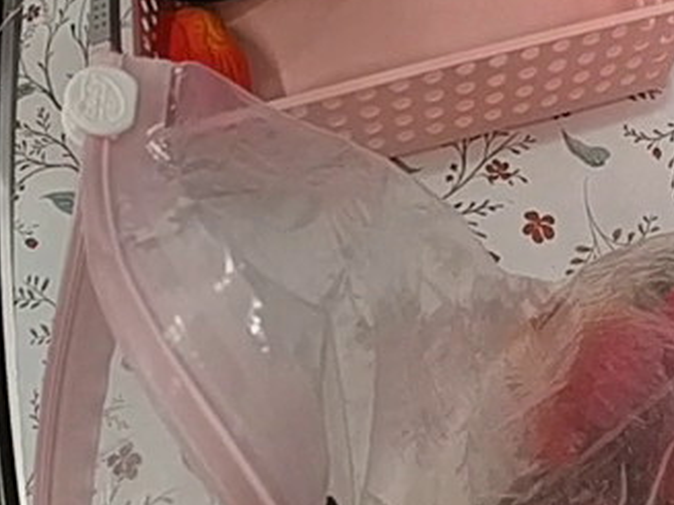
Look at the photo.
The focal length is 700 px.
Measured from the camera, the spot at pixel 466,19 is 378 mm away.
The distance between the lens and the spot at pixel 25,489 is 317 mm.
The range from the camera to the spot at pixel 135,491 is 310 mm.
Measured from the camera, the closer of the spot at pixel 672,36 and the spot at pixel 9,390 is the spot at pixel 672,36.
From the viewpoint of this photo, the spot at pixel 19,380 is 339 mm away.
